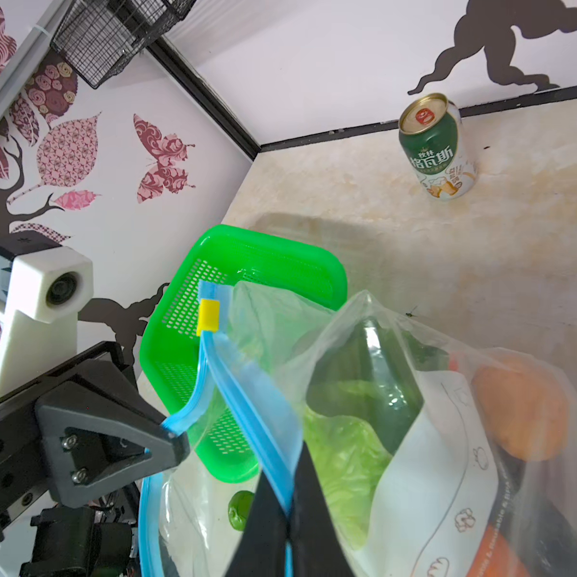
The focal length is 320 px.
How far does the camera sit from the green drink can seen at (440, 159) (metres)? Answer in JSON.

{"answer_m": 0.368}

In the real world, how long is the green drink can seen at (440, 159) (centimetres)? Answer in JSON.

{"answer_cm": 12.0}

